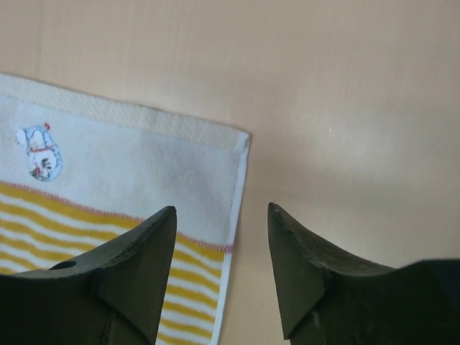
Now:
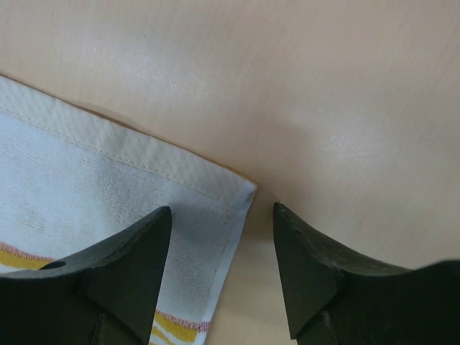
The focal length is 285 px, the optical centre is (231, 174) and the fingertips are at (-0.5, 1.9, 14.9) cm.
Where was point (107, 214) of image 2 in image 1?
[150, 171]
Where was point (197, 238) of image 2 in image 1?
[214, 179]
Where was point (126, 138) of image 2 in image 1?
[158, 117]
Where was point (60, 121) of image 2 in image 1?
[114, 113]
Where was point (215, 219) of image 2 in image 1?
[225, 163]
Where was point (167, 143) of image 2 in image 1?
[185, 116]
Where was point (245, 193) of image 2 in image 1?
[243, 140]
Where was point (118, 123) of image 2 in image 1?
[152, 108]
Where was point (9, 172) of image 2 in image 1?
[84, 155]
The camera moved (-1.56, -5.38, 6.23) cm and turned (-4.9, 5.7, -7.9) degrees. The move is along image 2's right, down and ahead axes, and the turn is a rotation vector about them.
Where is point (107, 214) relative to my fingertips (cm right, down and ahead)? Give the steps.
Match in image 1: (150, 171)
Lens distortion: small
With the camera's turn undone = (150, 171) rotated by (4.9, -5.7, 7.9) degrees = (121, 132)
Disparity in y = 132 - 214 = -82 px
Pixels from centre = 132 - 174 = -42 px
Depth = (focal length * move down - pixels from centre * move ahead) / disparity = (285 * (-5.38) - (-42) * 6.23) / (-82) = (-1533.3 - (-261.66)) / (-82) = -1271.64 / (-82) = 15.5 cm
Right of the camera = (x - centre x) * depth / focal length = (107 - 231) * 15.5 / 285 = -6.7 cm
Down from the camera = (y - centre y) * depth / focal length = (214 - 174) * 15.5 / 285 = 2.2 cm
Offset = (right, down, depth) - fingertips = (-6.7, 2.2, 15.5) - (-0.5, 1.9, 14.9) = (-6.2, 0.3, 0.6) cm
If I closed now, would that point be between the fingertips? no
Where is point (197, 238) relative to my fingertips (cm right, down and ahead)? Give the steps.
Match in image 1: (214, 179)
Lens distortion: small
With the camera's turn undone = (214, 179) rotated by (4.9, -5.7, 7.9) degrees = (186, 150)
Disparity in y = 150 - 238 = -88 px
Pixels from centre = 150 - 174 = -24 px
Depth = (focal length * move down - pixels from centre * move ahead) / disparity = (285 * (-5.38) - (-24) * 6.23) / (-88) = (-1533.3 - (-149.52)) / (-88) = -1383.78 / (-88) = 15.7 cm
Right of the camera = (x - centre x) * depth / focal length = (197 - 231) * 15.7 / 285 = -1.9 cm
Down from the camera = (y - centre y) * depth / focal length = (238 - 174) * 15.7 / 285 = 3.5 cm
Offset = (right, down, depth) - fingertips = (-1.9, 3.5, 15.7) - (-0.5, 1.9, 14.9) = (-1.4, 1.6, 0.8) cm
If I closed now, would that point be between the fingertips? maybe
